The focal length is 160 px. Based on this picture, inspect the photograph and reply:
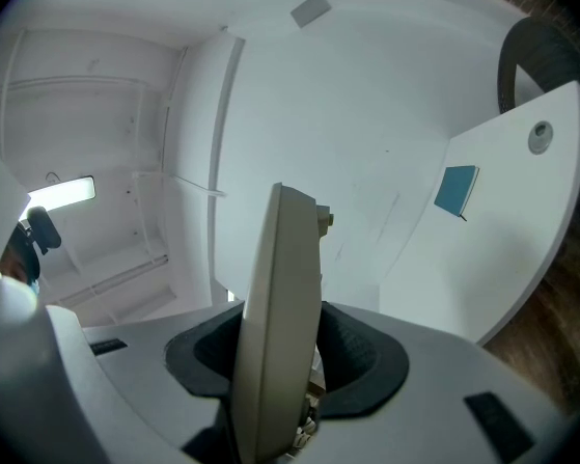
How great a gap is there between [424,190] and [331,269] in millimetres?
656

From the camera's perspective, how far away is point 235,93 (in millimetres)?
862

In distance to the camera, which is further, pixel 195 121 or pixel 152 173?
pixel 152 173

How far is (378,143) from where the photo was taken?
60.3cm

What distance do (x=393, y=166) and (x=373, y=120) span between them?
23.3 centimetres

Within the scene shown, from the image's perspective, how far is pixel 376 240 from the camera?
750mm

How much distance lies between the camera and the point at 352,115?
0.611 m

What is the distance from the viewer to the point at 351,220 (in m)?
0.786

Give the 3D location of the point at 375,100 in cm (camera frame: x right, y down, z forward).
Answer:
(39.8, -60.1, 53.4)

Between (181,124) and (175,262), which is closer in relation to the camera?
(181,124)

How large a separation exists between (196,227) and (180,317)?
1.729 meters

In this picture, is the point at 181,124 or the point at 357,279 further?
the point at 181,124

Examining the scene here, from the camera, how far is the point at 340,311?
8.8cm

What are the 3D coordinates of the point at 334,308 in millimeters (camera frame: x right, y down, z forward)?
(28, 49, 92)

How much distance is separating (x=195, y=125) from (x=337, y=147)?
1241 mm

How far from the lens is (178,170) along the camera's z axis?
1.386 metres

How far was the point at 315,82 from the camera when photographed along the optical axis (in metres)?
0.621

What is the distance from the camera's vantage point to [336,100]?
2.015 feet

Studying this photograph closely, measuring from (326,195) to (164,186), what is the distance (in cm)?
209.1

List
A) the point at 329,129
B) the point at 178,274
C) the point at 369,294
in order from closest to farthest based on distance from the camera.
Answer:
the point at 329,129 < the point at 369,294 < the point at 178,274

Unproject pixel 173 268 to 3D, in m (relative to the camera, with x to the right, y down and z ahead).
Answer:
(-2.120, 0.685, 2.430)

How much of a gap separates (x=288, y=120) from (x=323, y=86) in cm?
26.4

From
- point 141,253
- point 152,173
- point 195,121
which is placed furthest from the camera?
point 141,253
